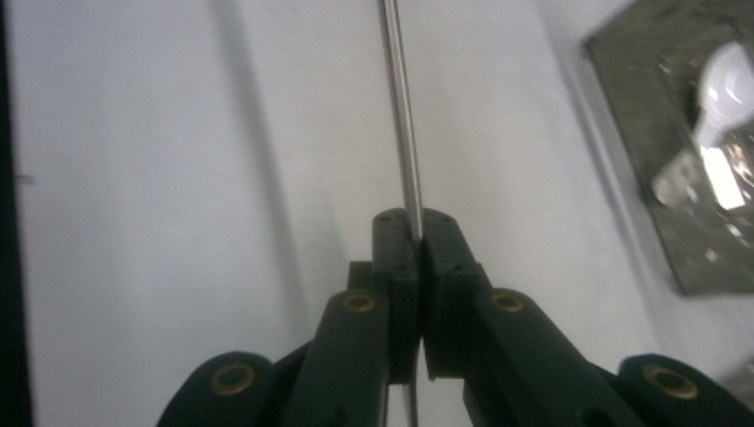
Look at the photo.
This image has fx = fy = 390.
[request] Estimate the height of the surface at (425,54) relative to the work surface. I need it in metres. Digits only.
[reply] 0.000
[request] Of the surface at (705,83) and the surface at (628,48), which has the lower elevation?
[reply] surface at (628,48)
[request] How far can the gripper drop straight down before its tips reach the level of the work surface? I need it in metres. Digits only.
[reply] 0.029
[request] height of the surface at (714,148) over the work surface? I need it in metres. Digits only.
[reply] 0.039
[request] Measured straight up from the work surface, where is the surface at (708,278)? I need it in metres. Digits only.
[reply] 0.018
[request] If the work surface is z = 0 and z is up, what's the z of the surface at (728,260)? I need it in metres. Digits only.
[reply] 0.029
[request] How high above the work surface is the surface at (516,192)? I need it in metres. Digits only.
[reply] 0.000
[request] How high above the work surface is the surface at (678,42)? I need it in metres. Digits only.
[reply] 0.042
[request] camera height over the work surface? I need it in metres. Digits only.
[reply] 0.128
